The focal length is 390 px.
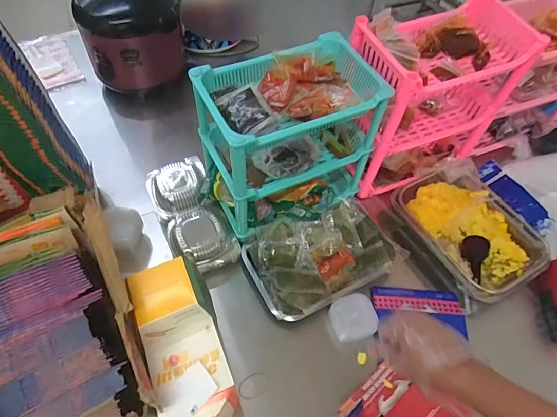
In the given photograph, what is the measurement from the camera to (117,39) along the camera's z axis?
3.293 feet

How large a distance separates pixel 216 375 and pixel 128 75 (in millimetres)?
847

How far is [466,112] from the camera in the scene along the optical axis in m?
0.88

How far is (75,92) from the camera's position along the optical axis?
44.42 inches

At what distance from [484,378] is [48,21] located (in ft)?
5.01

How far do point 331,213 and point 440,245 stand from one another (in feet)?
0.78

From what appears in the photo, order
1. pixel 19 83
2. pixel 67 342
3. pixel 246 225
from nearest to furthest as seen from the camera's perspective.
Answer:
pixel 67 342
pixel 19 83
pixel 246 225

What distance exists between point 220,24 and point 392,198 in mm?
775

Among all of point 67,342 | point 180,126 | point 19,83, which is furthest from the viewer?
point 180,126

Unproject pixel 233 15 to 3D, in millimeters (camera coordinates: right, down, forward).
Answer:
(-140, -599, 1199)

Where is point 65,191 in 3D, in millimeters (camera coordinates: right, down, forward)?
(-374, -29, 678)

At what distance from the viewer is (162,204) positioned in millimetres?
843

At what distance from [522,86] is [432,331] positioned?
70.8cm

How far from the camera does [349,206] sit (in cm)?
87.2

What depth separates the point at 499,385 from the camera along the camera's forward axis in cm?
42.8

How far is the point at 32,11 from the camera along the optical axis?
1.26 metres

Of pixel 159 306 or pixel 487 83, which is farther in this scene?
pixel 487 83

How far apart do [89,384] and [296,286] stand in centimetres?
40.2

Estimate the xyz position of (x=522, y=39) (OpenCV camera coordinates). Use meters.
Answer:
(0.454, -0.315, 0.717)

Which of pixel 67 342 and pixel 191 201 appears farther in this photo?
pixel 191 201

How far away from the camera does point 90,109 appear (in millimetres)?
1121

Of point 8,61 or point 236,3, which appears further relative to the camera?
point 236,3

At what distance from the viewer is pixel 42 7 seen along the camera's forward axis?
49.43 inches
